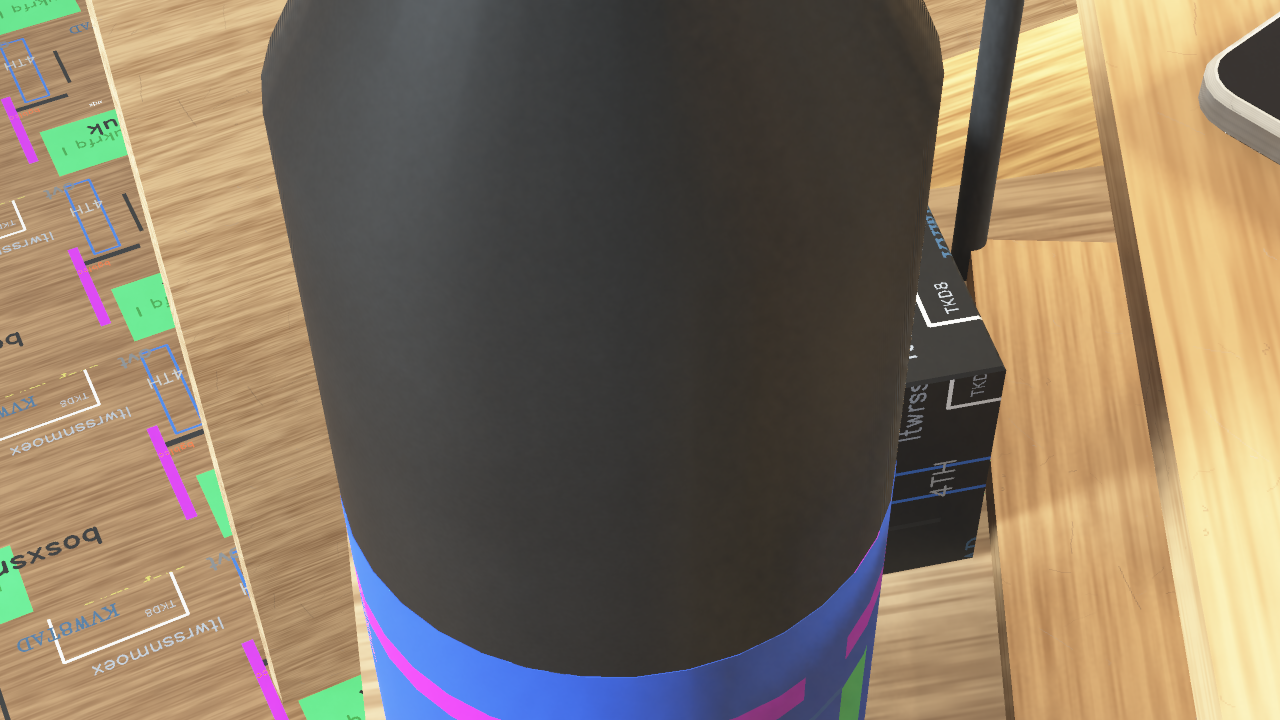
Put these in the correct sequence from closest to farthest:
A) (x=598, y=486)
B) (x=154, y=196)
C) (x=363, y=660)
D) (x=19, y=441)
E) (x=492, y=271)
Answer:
1. (x=492, y=271)
2. (x=598, y=486)
3. (x=363, y=660)
4. (x=154, y=196)
5. (x=19, y=441)

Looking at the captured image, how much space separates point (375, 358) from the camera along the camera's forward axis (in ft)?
0.808

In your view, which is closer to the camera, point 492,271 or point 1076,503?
point 492,271

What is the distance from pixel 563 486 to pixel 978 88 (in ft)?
0.942

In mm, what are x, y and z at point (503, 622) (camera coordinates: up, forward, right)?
(-37, 274, -19)

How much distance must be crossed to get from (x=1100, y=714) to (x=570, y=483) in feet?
0.763

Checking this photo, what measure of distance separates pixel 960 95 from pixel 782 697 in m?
0.349

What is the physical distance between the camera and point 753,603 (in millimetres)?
274

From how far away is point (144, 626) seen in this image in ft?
4.055

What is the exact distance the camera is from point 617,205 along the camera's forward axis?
8.62 inches

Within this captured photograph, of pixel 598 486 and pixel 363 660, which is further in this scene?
pixel 363 660

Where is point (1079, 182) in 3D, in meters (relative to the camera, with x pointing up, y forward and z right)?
(0.053, 0.580, 0.131)

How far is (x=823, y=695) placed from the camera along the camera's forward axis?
30.8 centimetres

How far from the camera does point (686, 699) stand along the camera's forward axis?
0.285 metres

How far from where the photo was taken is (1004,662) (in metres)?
0.458

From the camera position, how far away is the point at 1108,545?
18.61 inches

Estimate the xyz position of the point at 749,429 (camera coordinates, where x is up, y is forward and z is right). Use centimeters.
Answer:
(-0.9, 24.6, 1.4)

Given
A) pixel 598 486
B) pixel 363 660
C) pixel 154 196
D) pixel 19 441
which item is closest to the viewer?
pixel 598 486

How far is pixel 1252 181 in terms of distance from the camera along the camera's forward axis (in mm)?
330

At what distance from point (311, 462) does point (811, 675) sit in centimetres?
78.8

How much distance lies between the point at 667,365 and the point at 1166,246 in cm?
12.2

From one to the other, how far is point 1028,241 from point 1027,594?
12.2cm

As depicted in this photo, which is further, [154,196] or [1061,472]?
[154,196]
